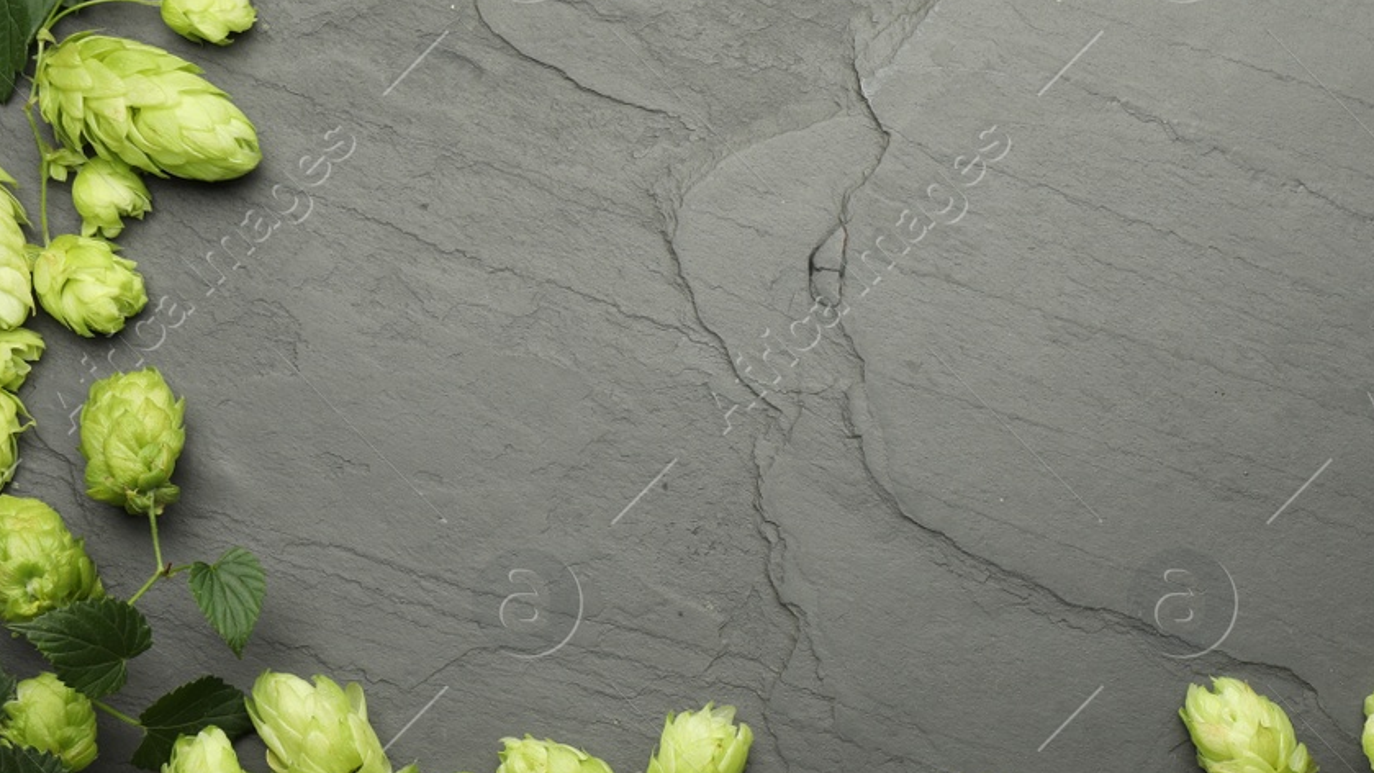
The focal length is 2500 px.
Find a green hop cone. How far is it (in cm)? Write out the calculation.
Pixel: (143, 110)
Edges: (38, 71), (261, 154)
Apparent size = sqrt((261 - 38)^2 + (154 - 71)^2) = 238 px
Actual size: about 4.5 cm
Depth = focal length * actual size / apparent size = 2500 * 4.5 / 238 = 47.3 cm
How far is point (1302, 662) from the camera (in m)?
0.48
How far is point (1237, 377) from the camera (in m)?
0.49
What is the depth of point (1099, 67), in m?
0.49
